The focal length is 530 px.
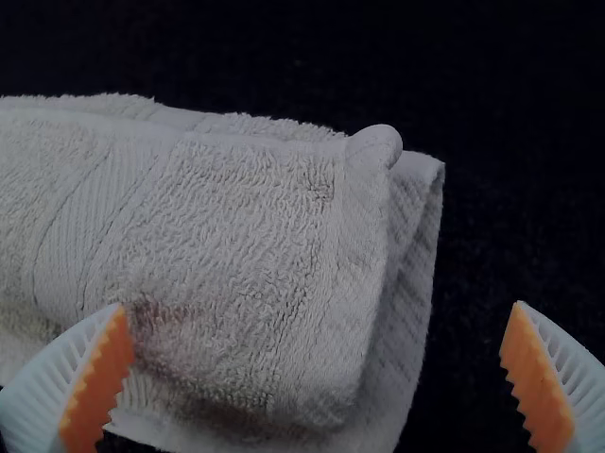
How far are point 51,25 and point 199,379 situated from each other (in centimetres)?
20.4

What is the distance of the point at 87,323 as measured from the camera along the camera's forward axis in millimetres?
107

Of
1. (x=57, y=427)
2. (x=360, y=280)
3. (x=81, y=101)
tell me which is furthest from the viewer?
(x=81, y=101)

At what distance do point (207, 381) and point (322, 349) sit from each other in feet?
0.093

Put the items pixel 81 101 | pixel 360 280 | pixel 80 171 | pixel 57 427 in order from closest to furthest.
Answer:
1. pixel 57 427
2. pixel 360 280
3. pixel 80 171
4. pixel 81 101

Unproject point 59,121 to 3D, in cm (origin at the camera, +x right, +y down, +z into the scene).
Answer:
(-8.1, -3.7, 14.7)

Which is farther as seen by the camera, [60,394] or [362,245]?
[362,245]

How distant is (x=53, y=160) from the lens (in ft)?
0.452

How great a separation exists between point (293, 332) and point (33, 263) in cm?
7.5

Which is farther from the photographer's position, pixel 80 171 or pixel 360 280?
pixel 80 171

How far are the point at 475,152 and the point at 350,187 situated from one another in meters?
0.073

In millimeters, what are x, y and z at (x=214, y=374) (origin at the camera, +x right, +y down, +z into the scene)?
(-21, 31, 112)

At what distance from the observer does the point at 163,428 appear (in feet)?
0.424

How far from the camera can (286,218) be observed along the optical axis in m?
0.120

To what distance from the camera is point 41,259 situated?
12.4 cm

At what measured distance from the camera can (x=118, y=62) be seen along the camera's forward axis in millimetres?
196

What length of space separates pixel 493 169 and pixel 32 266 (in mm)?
148

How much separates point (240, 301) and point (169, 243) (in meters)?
0.023

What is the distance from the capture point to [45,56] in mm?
203

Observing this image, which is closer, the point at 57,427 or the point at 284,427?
the point at 57,427

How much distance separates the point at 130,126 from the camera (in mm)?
142

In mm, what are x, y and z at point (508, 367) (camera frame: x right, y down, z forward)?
(49, 33, 118)

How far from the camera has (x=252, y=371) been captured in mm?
109
